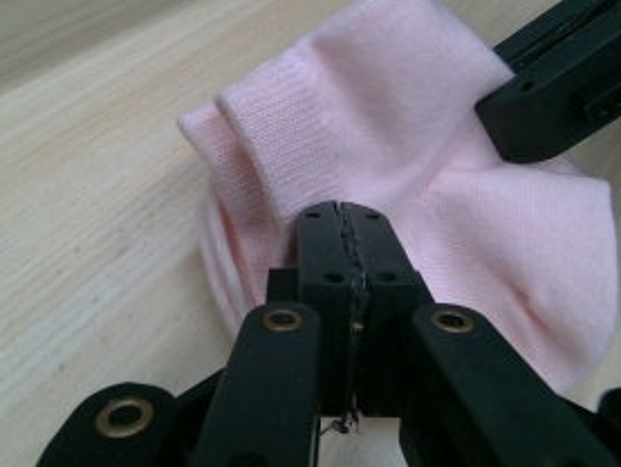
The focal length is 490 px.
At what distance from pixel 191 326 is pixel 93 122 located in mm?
70

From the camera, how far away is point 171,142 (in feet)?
0.461

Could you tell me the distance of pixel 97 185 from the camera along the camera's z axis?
0.418 feet

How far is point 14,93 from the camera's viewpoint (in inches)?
5.42

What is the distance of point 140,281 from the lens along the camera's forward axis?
116 millimetres

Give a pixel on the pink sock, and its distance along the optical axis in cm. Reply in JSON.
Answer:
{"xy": [404, 162], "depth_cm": 9.7}

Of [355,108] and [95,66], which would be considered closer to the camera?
[355,108]

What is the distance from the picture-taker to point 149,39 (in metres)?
0.162

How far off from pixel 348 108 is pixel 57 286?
7.7 cm

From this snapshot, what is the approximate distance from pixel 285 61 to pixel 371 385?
60 mm

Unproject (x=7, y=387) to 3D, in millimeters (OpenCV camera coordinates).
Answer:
(-62, 31, 97)

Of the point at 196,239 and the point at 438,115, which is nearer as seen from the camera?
the point at 438,115

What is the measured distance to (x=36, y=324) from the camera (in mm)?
105

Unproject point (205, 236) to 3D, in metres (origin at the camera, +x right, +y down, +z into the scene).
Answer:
(-0.027, 0.001, 0.123)

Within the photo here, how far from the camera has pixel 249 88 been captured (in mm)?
90

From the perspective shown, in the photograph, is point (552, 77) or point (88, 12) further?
point (88, 12)

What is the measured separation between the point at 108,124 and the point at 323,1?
10.7cm

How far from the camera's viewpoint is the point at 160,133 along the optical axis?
141 mm
